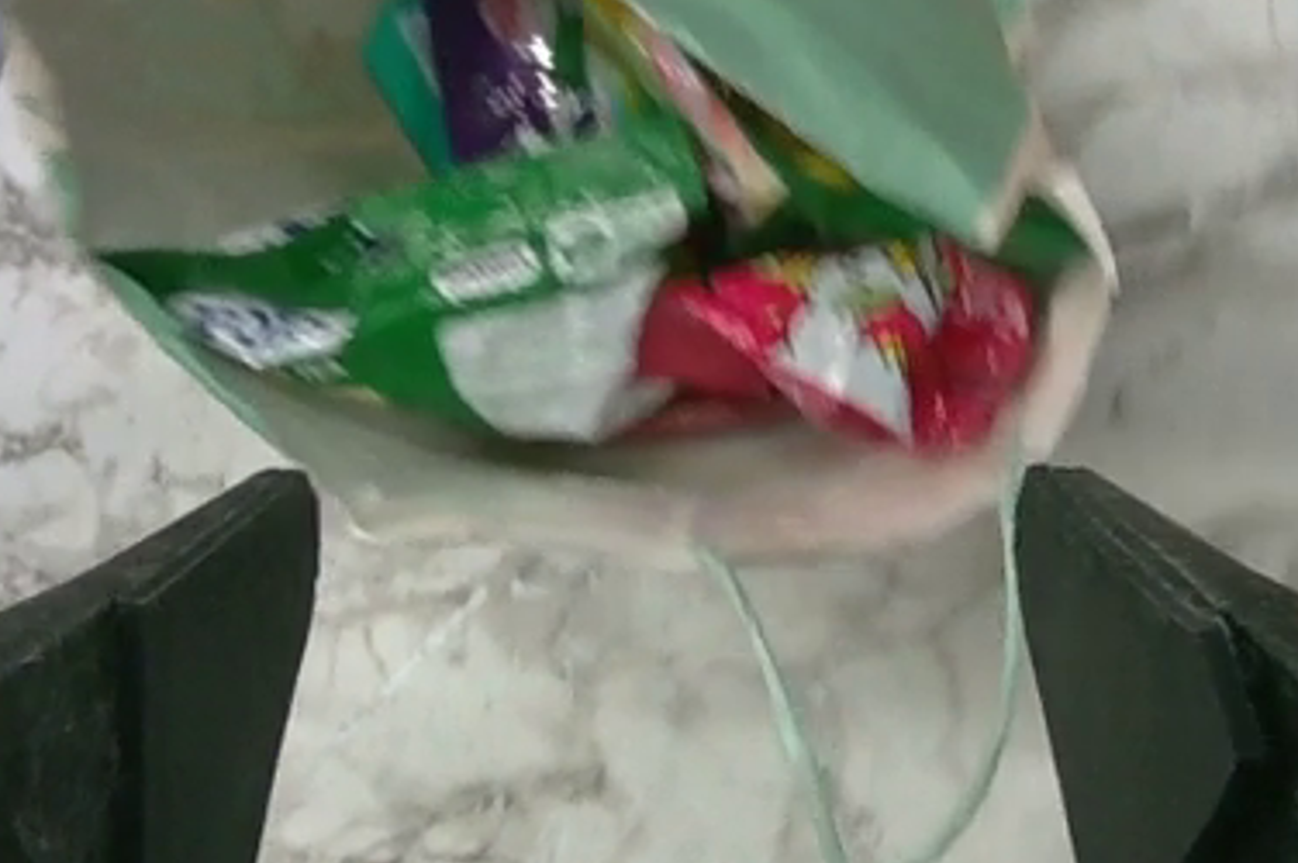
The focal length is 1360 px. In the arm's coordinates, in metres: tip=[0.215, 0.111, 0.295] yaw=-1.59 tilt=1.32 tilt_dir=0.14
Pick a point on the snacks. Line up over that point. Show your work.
Snacks: pixel (667, 312)
Spot straight below the gripper: (1232, 724)
Error right in the image: about -0.067 m
Error up in the image: about 0.075 m
Image right, in the arm's axes = (cos(yaw), sin(yaw)) = (cos(-1.59), sin(-1.59)) = (-0.019, -1.000)
Image up, in the arm's axes = (-sin(yaw), cos(yaw)) = (1.000, -0.019)
Move = error right * image right + error up * image up = -0.067 * (-0.019, -1.000) + 0.075 * (1.000, -0.019) = (0.076, 0.066) m
Goal = tip + move = (0.215, 0.111) + (0.076, 0.066) = (0.291, 0.177) m
Distance to move = sqrt(0.076^2 + 0.066^2) = 0.101 m
Lined up before the move (within 0.02 m)? 0.101 >= 0.02, so no
